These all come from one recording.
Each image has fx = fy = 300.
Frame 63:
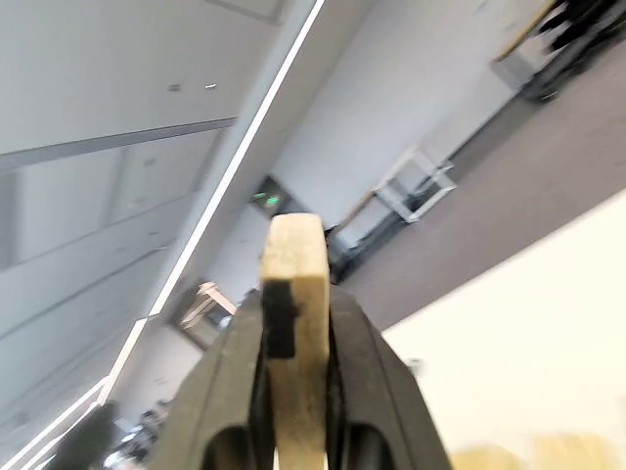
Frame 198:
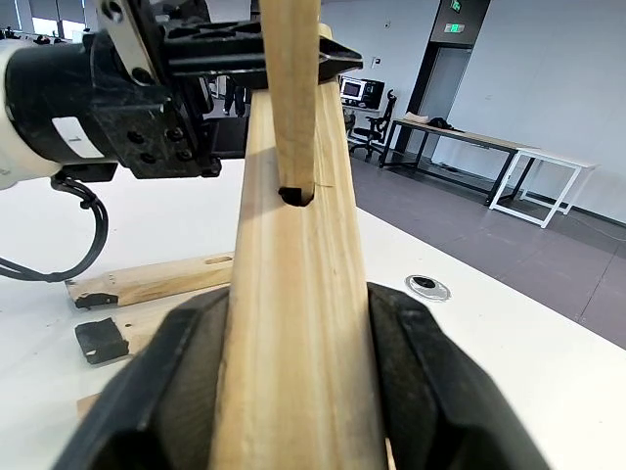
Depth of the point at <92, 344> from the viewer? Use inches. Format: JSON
{"estimate_in": 8.7}
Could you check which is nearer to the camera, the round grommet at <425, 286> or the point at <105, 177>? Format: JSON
{"estimate": "point at <105, 177>"}
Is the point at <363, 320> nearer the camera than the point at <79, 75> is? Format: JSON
{"estimate": true}
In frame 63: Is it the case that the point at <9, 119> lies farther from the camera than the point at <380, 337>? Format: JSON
{"estimate": true}
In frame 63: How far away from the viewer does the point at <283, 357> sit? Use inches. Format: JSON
{"estimate_in": 2.6}
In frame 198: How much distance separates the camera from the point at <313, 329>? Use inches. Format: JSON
{"estimate_in": 3.2}
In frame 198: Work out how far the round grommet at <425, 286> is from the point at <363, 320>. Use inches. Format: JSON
{"estimate_in": 13.5}
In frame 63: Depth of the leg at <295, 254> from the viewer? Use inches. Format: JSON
{"estimate_in": 2.6}
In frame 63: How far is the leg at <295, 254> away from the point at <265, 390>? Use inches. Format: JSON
{"estimate_in": 1.2}
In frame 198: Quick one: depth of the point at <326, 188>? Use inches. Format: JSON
{"estimate_in": 4.1}
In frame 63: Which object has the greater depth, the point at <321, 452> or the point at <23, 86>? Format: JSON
{"estimate": "point at <23, 86>"}
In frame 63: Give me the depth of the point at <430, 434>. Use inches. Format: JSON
{"estimate_in": 2.1}
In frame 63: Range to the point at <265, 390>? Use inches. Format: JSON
{"estimate_in": 2.6}
